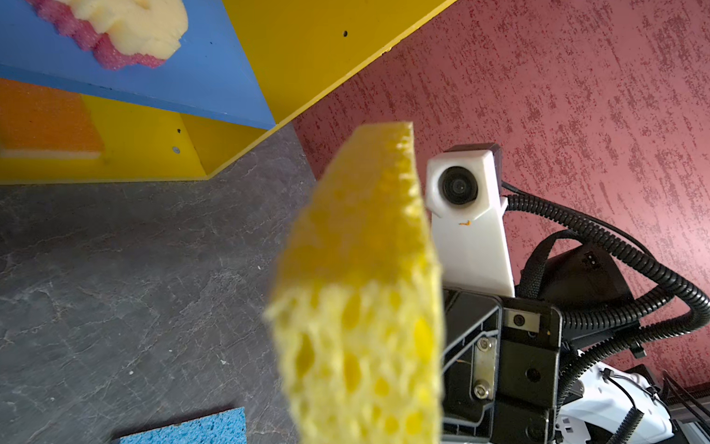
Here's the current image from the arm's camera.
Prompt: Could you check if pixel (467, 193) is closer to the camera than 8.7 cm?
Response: no

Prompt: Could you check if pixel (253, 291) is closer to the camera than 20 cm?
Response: no

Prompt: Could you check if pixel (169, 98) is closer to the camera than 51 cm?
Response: yes

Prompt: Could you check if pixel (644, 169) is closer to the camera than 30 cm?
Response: no

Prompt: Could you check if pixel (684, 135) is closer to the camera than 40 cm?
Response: no

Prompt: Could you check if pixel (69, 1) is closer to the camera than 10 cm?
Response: no

